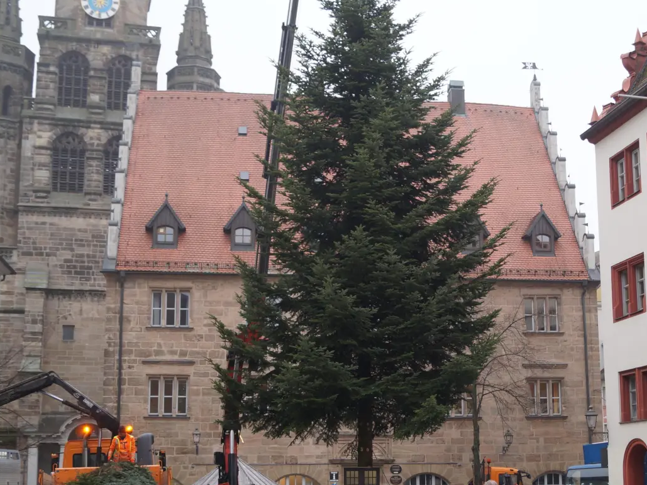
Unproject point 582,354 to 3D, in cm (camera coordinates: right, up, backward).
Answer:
(978, -424, -4338)

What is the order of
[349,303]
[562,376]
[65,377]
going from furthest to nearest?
[65,377] → [562,376] → [349,303]

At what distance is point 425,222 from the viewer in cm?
2413

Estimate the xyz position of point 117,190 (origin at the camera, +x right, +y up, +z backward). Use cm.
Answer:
(-791, 201, -4421)

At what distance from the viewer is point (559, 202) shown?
46.9m

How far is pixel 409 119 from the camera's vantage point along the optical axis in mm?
24047

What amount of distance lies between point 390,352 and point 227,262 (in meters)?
20.1

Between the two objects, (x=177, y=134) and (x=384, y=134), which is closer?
(x=384, y=134)

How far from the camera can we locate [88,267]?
182 feet

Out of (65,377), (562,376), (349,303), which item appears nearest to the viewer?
(349,303)

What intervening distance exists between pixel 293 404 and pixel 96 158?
3773cm

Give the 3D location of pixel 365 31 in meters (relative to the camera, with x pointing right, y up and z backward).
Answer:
(0.92, 4.64, -25.20)

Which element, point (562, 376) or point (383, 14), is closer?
point (383, 14)

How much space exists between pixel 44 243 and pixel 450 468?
2404cm

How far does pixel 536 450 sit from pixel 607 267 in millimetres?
15851

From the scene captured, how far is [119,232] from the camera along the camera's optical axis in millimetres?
42962

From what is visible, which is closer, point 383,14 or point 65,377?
point 383,14

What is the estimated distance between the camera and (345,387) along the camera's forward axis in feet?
73.6

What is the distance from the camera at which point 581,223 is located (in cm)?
4539

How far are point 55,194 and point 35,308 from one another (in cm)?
650

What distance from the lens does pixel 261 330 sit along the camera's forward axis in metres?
24.1

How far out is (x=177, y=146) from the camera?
47207 millimetres

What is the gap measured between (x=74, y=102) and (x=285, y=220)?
126ft
